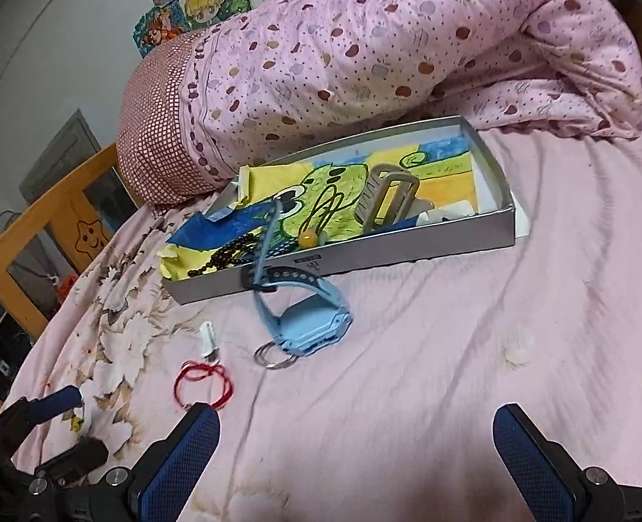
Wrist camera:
How much farther the point at column 287, row 383 is than the point at column 569, row 385 from the camera: 8.7 cm.
Between the point at column 619, row 156 and the point at column 192, row 251, the one closer to the camera is the point at column 619, row 156.
Weighing the point at column 133, row 443 against the point at column 564, row 115 for camera distance, the nearer is the point at column 133, row 443.
The range from the camera to the point at column 276, row 319 is 23.2 cm.
